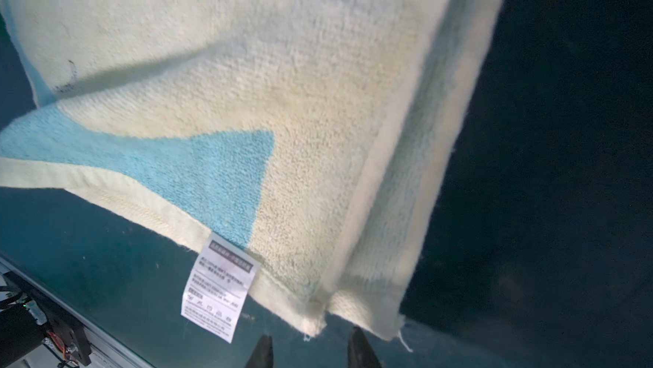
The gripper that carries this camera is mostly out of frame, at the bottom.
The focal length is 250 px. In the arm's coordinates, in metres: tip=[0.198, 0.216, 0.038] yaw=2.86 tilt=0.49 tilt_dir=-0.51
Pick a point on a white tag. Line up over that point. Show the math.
White tag: at (225, 269)
Spot straight below the gripper: (314, 318)
Offset right in the image ≈ -0.045 m
Offset up in the image ≈ 0.013 m
Image right, in the arm's axes = (cos(yaw), sin(yaw)) = (cos(2.86), sin(2.86)) = (-0.961, 0.278)
Image up, in the arm's axes = (-sin(yaw), cos(yaw)) = (-0.278, -0.961)
Move = offset right × image right + offset up × image up = -0.045 × (-0.961, 0.278) + 0.013 × (-0.278, -0.961) = (0.040, -0.025) m
Target = tip + move = (0.198, 0.216) + (0.040, -0.025) = (0.238, 0.191) m
Length of the move = √(0.040² + (-0.025)²) = 0.047 m
Lined up already (within 0.02 m)? 0.047 ≥ 0.02, so no
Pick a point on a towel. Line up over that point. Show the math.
Towel: at (264, 122)
Spot straight below the gripper: (314, 318)
Offset right in the image ≈ -0.021 m
Offset up in the image ≈ 0.076 m
Image right, in the arm's axes = (cos(yaw), sin(yaw)) = (cos(2.86), sin(2.86)) = (-0.961, 0.278)
Image up, in the arm's axes = (-sin(yaw), cos(yaw)) = (-0.278, -0.961)
Move = offset right × image right + offset up × image up = -0.021 × (-0.961, 0.278) + 0.076 × (-0.278, -0.961) = (-0.001, -0.079) m
Target = tip + move = (0.198, 0.216) + (-0.001, -0.079) = (0.197, 0.137) m
Length of the move = √((-0.001)² + (-0.079)²) = 0.079 m
Lined up already (within 0.02 m)? 0.079 ≥ 0.02, so no
